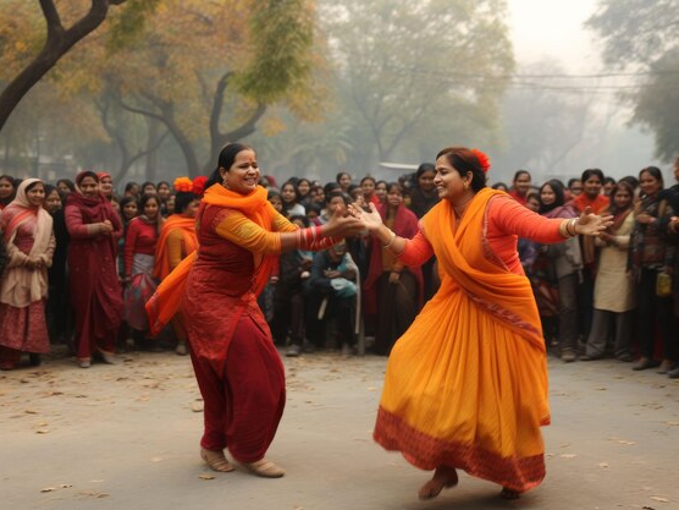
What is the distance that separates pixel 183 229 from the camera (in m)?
10.4

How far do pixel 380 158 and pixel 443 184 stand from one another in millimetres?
48482

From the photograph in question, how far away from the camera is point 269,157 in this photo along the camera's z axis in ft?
169

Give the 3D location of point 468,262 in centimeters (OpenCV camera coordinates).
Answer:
(70, 4, 517)

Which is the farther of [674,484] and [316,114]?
[316,114]

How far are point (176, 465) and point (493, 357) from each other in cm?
214

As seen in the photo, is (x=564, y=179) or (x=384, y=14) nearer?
(x=384, y=14)

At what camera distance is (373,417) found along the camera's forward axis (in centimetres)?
736

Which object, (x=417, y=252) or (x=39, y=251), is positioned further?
(x=39, y=251)

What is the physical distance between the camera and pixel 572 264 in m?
10.3

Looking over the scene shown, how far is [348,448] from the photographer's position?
632 cm

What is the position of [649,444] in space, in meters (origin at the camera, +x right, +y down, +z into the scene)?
(2.10, 1.29, 6.50)

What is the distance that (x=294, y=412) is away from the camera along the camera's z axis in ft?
24.9

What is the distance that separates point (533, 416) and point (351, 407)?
295 cm

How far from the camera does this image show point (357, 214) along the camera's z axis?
5.50 metres

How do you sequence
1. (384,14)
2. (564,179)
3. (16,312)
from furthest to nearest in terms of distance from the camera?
(564,179) > (384,14) > (16,312)

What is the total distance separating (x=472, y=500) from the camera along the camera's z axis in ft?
16.7

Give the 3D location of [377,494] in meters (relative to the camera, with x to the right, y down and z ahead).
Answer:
(0.21, 1.30, 5.21)

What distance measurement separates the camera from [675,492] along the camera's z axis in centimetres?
529

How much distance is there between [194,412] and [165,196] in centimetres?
495

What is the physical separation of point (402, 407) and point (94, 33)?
23959 mm

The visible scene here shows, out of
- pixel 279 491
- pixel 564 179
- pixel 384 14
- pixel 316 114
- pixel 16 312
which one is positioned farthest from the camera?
pixel 564 179

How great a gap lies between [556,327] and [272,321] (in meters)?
3.26
